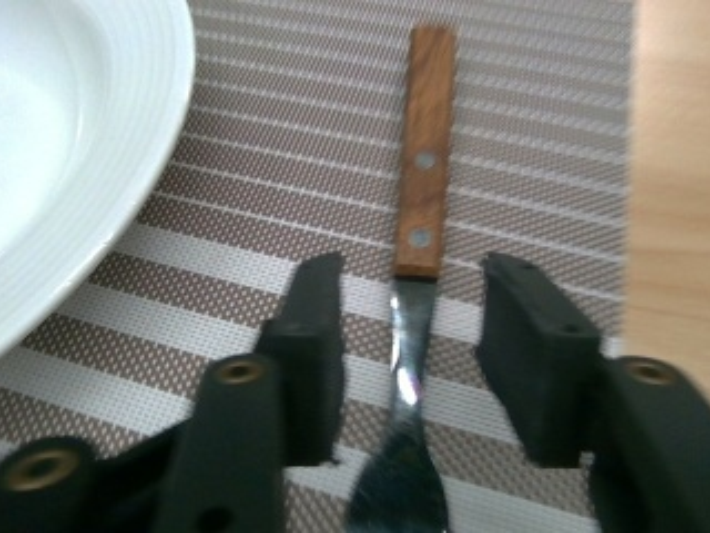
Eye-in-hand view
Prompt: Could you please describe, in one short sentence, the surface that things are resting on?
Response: They are on a striped, woven brown and light grey placemat, with a light wooden surface at the right.

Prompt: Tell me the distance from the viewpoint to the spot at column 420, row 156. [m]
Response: Around 0.142 metres.

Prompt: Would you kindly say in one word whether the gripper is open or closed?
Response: Open

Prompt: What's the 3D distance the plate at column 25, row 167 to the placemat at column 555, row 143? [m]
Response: About 0.169 metres.

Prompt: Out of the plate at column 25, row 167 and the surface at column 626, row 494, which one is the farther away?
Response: The plate at column 25, row 167, by depth.

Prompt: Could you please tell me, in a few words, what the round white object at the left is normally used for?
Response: Serving or holding food

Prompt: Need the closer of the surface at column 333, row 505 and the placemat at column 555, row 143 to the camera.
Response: That would be the surface at column 333, row 505.

